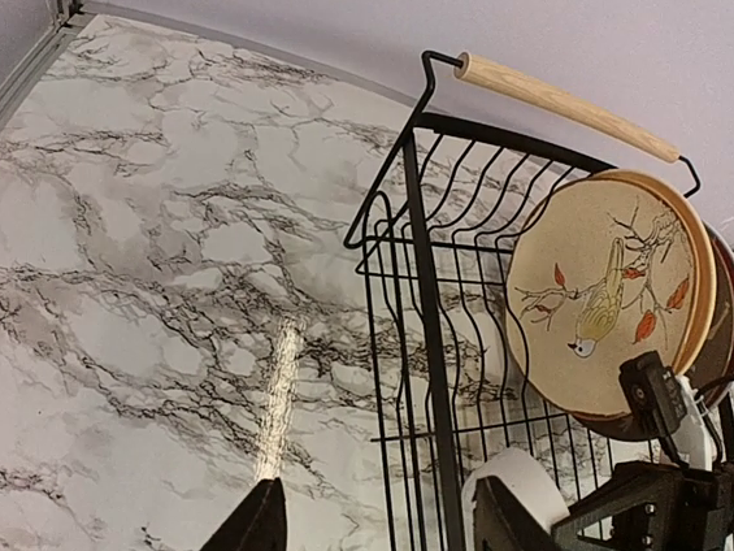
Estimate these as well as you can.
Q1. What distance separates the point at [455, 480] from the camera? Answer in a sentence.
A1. From the viewpoint of this photo, the point at [455, 480] is 7.4 in away.

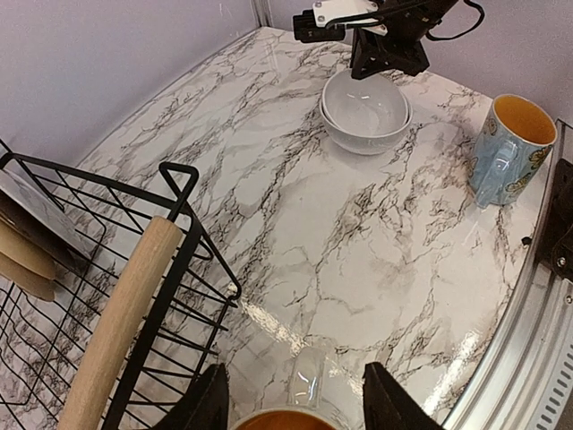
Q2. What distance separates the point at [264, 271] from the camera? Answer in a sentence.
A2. From the viewpoint of this photo, the point at [264, 271] is 13.0 in away.

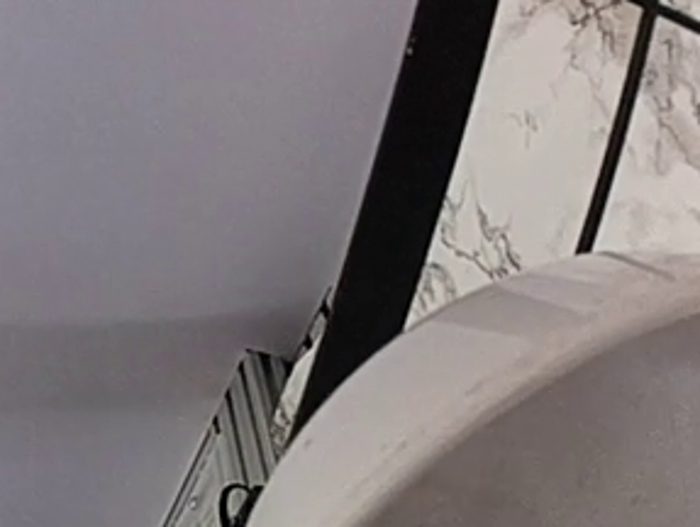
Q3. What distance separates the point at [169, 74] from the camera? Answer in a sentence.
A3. From the viewpoint of this photo, the point at [169, 74] is 18.9 in away.

